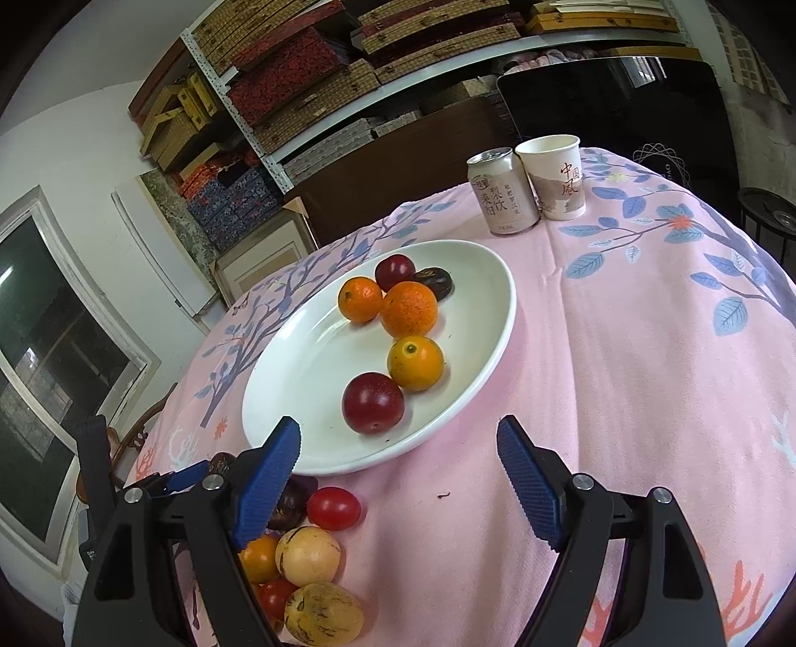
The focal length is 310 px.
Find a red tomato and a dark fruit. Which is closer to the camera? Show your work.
Red tomato: at (333, 508), depth ≈ 15.2 cm
Dark fruit: at (371, 396), depth ≈ 17.8 cm
Comparison: 15.2 < 17.8
Closer: red tomato
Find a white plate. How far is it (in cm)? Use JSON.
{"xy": [299, 378], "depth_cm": 29.2}
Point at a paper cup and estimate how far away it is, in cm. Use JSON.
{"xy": [551, 160], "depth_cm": 23.3}
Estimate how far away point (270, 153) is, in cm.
100.5
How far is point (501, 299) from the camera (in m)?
0.20
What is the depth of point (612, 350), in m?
0.15
